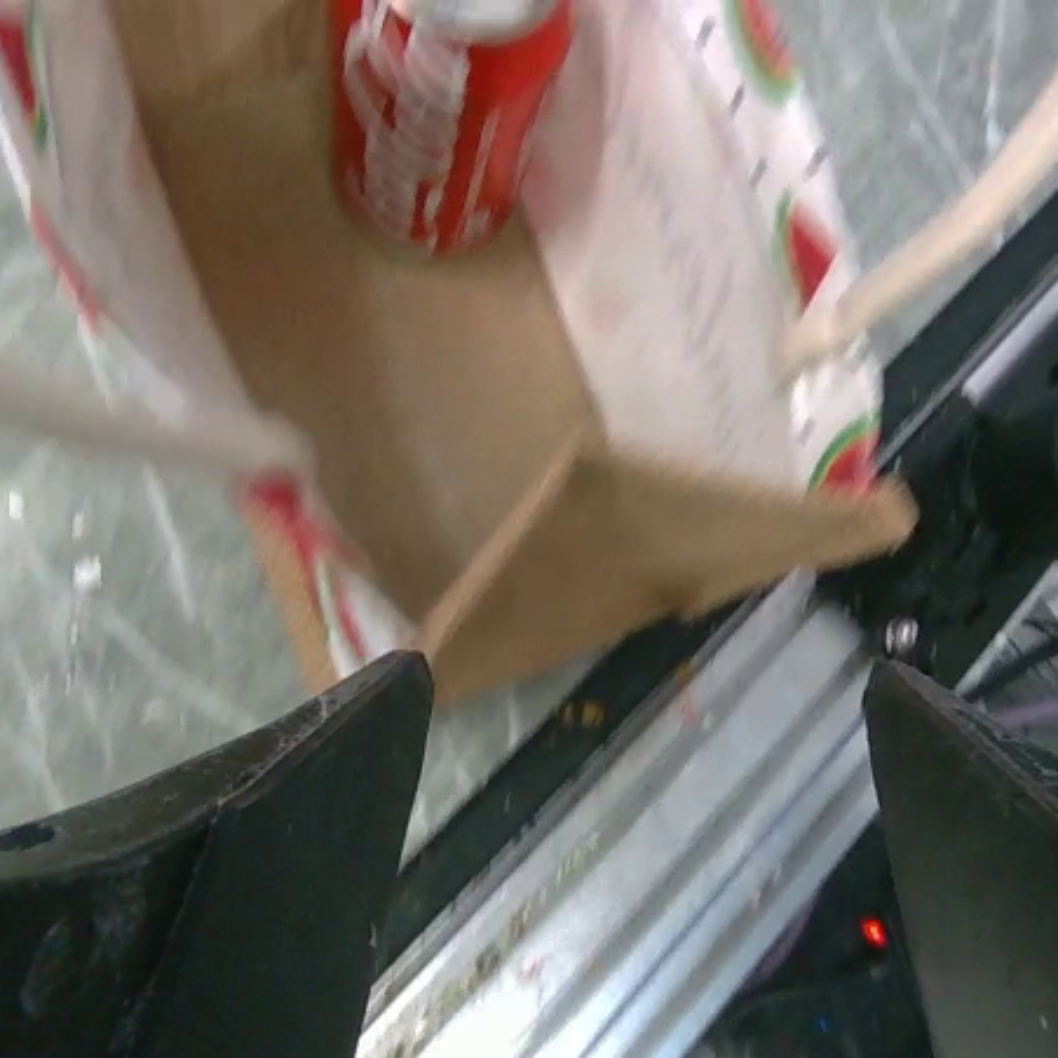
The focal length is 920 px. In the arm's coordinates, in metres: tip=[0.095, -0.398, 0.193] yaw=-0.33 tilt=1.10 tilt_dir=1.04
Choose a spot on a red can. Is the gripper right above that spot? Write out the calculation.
Red can: pixel (442, 80)
Where the gripper would land: (482, 719)
Error right in the picture ≈ -0.034 m
Error up in the picture ≈ 0.156 m
Picture right, in the arm's axes = (cos(yaw), sin(yaw)) = (cos(-0.33), sin(-0.33)) = (0.946, -0.324)
Picture up, in the arm's axes = (-sin(yaw), cos(yaw)) = (0.324, 0.946)
Move = error right * picture right + error up * picture up = -0.034 * (0.946, -0.324) + 0.156 * (0.324, 0.946) = (0.018, 0.159) m
Target = tip + move = (0.095, -0.398) + (0.018, 0.159) = (0.113, -0.239) m
Length of the move = sqrt(0.018^2 + 0.159^2) = 0.160 m
Lined up (within 0.02 m)? 0.160 >= 0.02, so no
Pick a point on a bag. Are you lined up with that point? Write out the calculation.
Bag: pixel (568, 456)
Where the gripper would land: (482, 719)
Error right in the picture ≈ -0.011 m (measured in the arm's xy plane; from this camera angle, the point appears right of the landing spot)
Error up in the picture ≈ 0.045 m
Picture right, in the arm's axes = (cos(yaw), sin(yaw)) = (cos(-0.33), sin(-0.33)) = (0.946, -0.324)
Picture up, in the arm's axes = (-sin(yaw), cos(yaw)) = (0.324, 0.946)
Move = error right * picture right + error up * picture up = -0.011 * (0.946, -0.324) + 0.045 * (0.324, 0.946) = (0.004, 0.046) m
Target = tip + move = (0.095, -0.398) + (0.004, 0.046) = (0.099, -0.352) m
Length of the move = sqrt(0.004^2 + 0.046^2) = 0.046 m
Lined up (within 0.02 m)? 0.046 >= 0.02, so no
